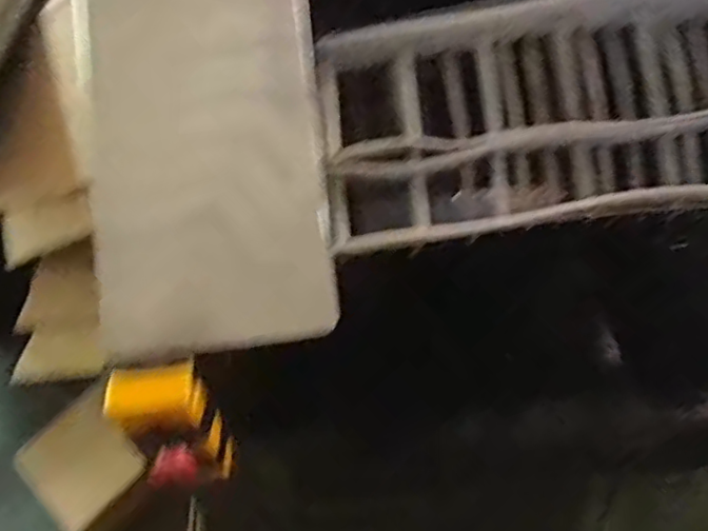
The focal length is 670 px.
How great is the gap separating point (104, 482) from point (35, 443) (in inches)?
6.73

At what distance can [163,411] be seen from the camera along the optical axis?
54.3cm

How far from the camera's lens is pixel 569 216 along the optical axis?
2.065 ft

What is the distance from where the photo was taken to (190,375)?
0.557 m

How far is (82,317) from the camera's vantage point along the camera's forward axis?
1.482 m

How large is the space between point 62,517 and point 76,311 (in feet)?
1.451

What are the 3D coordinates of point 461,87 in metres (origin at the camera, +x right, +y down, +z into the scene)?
(0.114, -0.188, 0.704)

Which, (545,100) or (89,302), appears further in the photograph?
(89,302)

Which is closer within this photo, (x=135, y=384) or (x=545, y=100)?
(x=135, y=384)

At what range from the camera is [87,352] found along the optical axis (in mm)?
1473

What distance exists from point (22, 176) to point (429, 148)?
3.518ft

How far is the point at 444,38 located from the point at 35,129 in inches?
41.79

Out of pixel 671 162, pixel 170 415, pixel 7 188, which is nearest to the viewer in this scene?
pixel 170 415

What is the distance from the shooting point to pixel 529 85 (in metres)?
0.697

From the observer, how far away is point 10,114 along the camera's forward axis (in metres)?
1.387

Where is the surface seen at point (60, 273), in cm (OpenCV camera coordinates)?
(-64.6, 1.7, 146.5)

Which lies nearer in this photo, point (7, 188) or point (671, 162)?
point (671, 162)

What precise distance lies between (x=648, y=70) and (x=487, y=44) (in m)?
0.167

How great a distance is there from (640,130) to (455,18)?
8.36 inches

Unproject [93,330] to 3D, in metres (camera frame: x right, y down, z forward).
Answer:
(-0.584, 0.145, 1.490)

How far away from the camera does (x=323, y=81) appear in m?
0.649

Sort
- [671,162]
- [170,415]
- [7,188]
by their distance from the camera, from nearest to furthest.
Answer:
[170,415]
[671,162]
[7,188]

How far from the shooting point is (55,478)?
1426 mm
